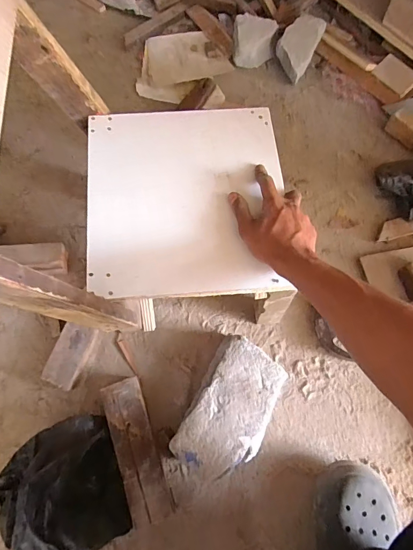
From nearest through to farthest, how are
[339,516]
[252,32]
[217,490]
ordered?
1. [339,516]
2. [217,490]
3. [252,32]

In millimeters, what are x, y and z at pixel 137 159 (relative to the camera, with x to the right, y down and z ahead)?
(-100, -168, 545)

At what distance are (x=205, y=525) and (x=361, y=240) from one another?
0.57m

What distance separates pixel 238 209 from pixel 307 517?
0.48m

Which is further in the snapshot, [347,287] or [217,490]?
[217,490]

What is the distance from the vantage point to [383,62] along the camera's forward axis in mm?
871

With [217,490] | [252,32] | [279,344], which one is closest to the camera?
[217,490]

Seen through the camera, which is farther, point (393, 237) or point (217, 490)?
point (393, 237)

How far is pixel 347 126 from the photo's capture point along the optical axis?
853 millimetres

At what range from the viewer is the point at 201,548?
0.55 meters

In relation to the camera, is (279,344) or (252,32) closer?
(279,344)

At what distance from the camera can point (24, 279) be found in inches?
13.32

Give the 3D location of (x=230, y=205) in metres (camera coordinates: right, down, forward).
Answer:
(0.033, -0.095, 0.511)

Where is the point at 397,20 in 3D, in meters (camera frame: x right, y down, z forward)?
(0.420, -0.562, 0.824)

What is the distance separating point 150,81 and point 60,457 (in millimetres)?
795

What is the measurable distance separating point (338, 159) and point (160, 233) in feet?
1.69

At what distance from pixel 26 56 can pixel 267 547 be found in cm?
75.0

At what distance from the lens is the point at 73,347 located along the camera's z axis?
628 millimetres

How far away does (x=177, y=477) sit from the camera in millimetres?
585

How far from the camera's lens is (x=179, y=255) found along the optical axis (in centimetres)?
50.1

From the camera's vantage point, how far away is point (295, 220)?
0.47 m

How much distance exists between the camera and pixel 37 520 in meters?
0.47

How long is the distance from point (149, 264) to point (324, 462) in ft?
1.39
